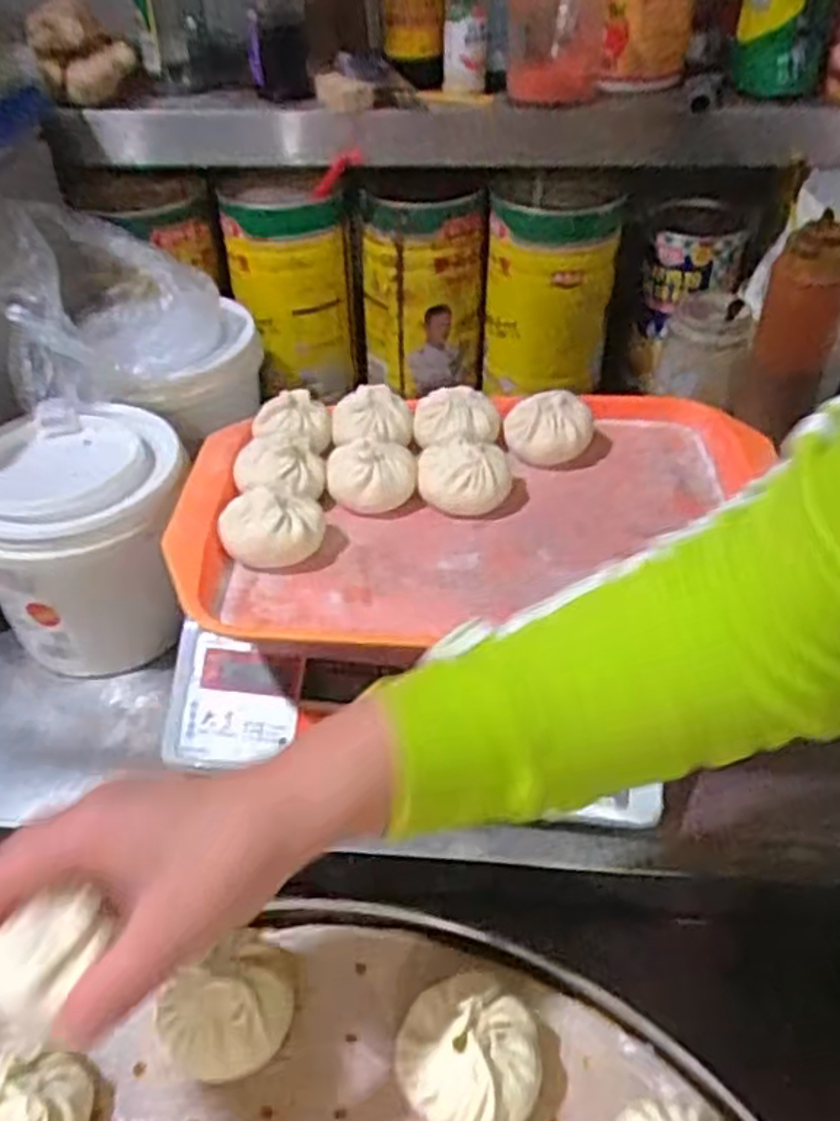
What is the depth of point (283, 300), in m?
0.849
